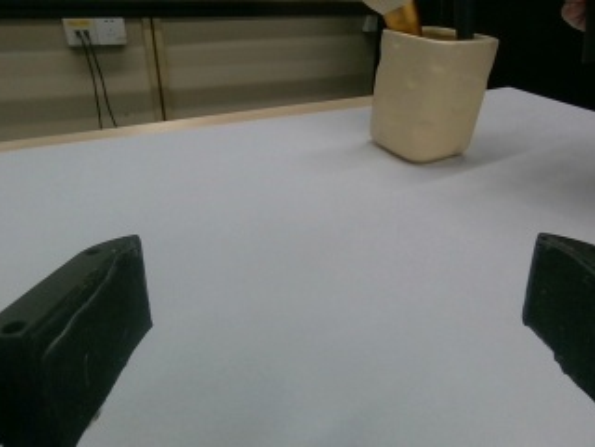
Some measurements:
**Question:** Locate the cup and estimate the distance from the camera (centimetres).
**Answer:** (430,92), 34.0 centimetres

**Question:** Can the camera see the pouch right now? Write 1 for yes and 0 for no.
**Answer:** 0

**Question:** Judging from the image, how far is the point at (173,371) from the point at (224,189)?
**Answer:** 17.2 centimetres

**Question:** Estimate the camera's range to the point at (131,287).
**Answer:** 7.9 centimetres

